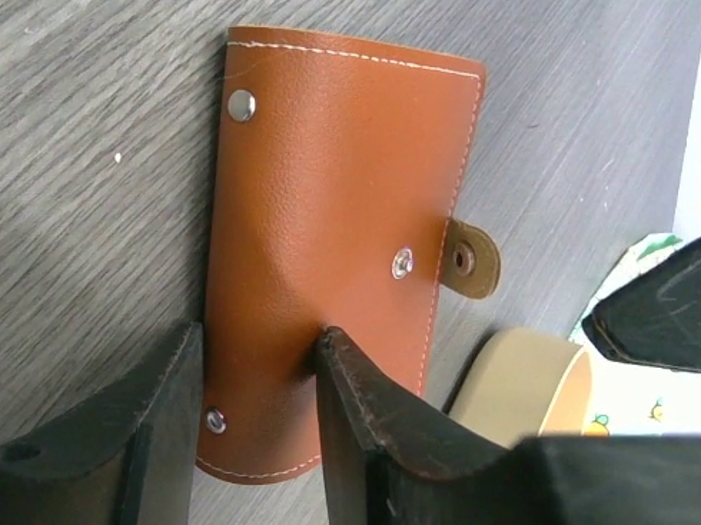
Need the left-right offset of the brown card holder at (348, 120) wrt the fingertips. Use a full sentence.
Seen from the wrist camera, the brown card holder is offset from the fingertips by 0.020 metres to the right.

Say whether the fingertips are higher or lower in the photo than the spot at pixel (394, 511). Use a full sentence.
In the photo, the fingertips appear higher than the spot at pixel (394, 511).

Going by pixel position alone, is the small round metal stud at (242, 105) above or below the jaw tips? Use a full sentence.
In the picture, the small round metal stud at (242, 105) is above the jaw tips.

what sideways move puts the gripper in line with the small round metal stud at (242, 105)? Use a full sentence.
To line the gripper up with the small round metal stud at (242, 105), it needs to move 0.002 metres to the left.

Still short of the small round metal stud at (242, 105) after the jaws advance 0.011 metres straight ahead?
Yes

